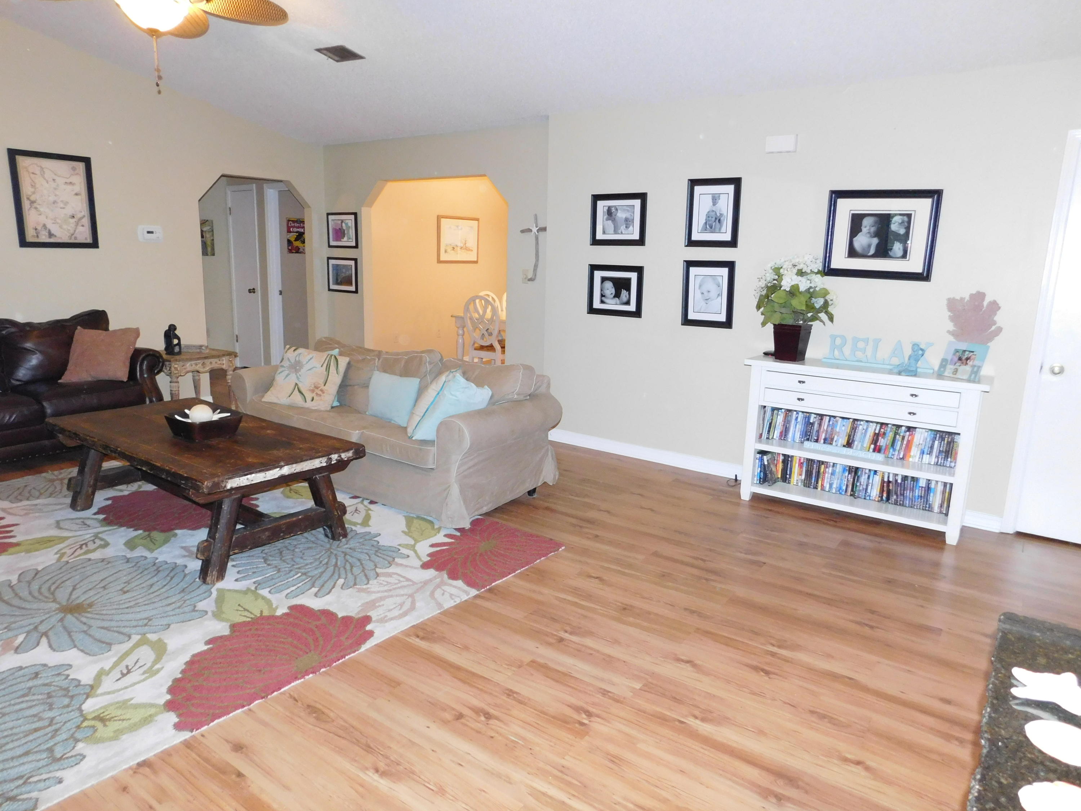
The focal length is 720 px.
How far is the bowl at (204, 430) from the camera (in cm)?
371.9
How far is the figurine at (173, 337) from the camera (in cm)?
597.6
